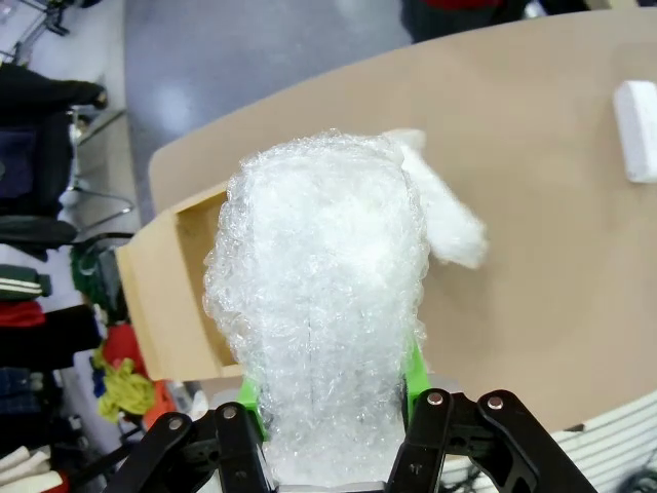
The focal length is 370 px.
Prompt: What is the distance between the camera and the point at column 650, row 294? Roughly is fine.
Response: ~39 cm.

Prompt: Tell me how far into the scene the point at column 379, row 190 sits, measured from the camera. Roughly is fine.
Response: ~10 cm.

Prompt: What's the camera depth reading for the point at column 224, row 72? Roughly is fine.
Response: ~157 cm.

Prompt: Estimate depth: the point at column 561, row 374. Roughly is fine.
Response: ~43 cm.

Prompt: Tell me the distance between the point at column 324, row 376 and the point at column 561, row 374. Roughly is fine.
Response: ~47 cm.

Prompt: Which is the far one, the point at column 119, row 381 or the point at column 324, row 376?
Response: The point at column 119, row 381.

Prompt: What depth does the camera see the point at column 348, row 23 at? Roughly is fine.
Response: ~142 cm.

